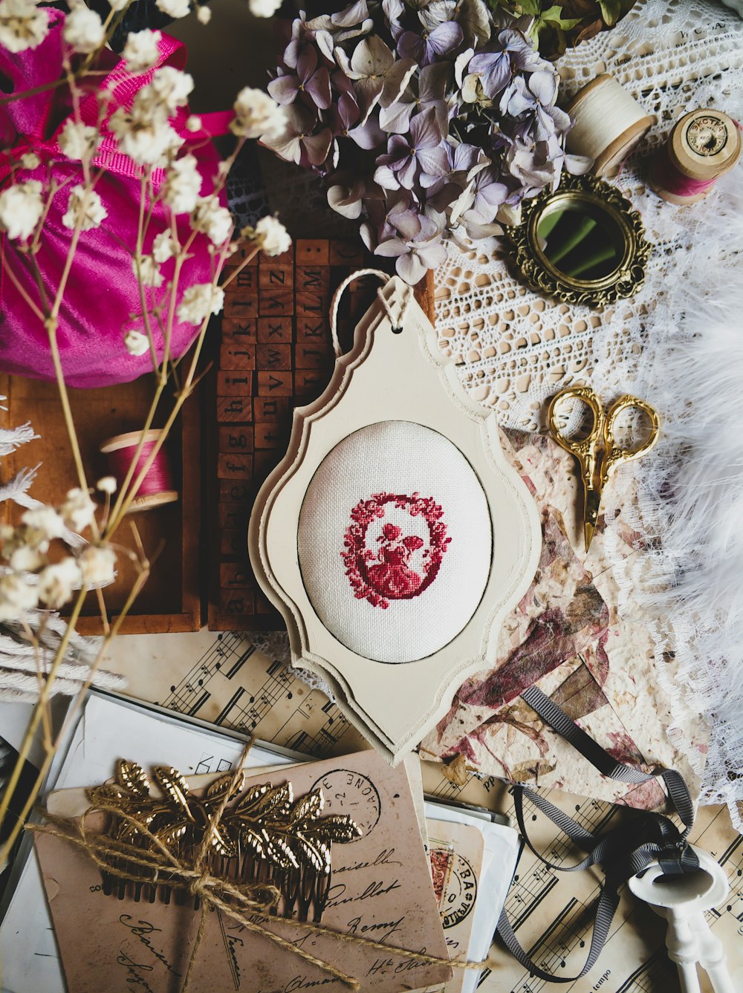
- distance camera to the wooden stamp tray located at column 271, row 394: 45 cm
- the gold leaf hair comb located at column 229, row 829–the floral decoupage paper located at column 570, row 659 distance: 17 cm
- the sheet music page located at column 232, row 688 distance from lens: 50 cm
- depth of the floral decoupage paper located at column 570, row 659: 49 cm
- the spot at pixel column 501, row 128 z-depth: 42 cm
- the gold leaf hair comb located at column 229, row 829 camera range: 47 cm
